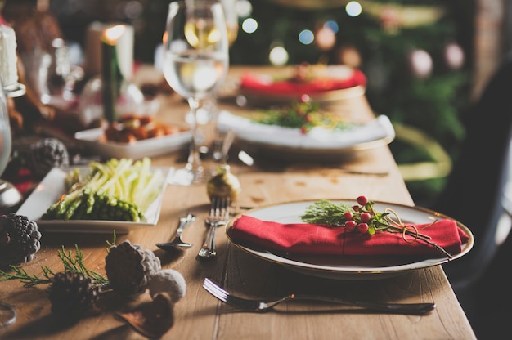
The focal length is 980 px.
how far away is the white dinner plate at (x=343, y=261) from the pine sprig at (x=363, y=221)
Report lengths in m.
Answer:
Taking depth into account, the pine sprig at (x=363, y=221) and the white dinner plate at (x=343, y=261) are 0.053 m apart.
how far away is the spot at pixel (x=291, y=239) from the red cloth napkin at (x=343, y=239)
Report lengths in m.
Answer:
Taking depth into account, the red cloth napkin at (x=343, y=239) and the spot at pixel (x=291, y=239) are 0.053 m apart.
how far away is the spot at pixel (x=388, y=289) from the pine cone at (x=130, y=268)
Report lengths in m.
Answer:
Taking depth into account, the pine cone at (x=130, y=268) and the spot at pixel (x=388, y=289) are 0.254 m apart.
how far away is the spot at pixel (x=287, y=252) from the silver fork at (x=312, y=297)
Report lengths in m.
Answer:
Taking depth into account, the silver fork at (x=312, y=297) and the spot at pixel (x=287, y=252) are 0.079 m apart.
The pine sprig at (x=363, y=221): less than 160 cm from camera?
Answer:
Yes.
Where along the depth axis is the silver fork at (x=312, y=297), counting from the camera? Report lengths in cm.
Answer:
The distance between the lens and the silver fork at (x=312, y=297) is 94.0 cm.
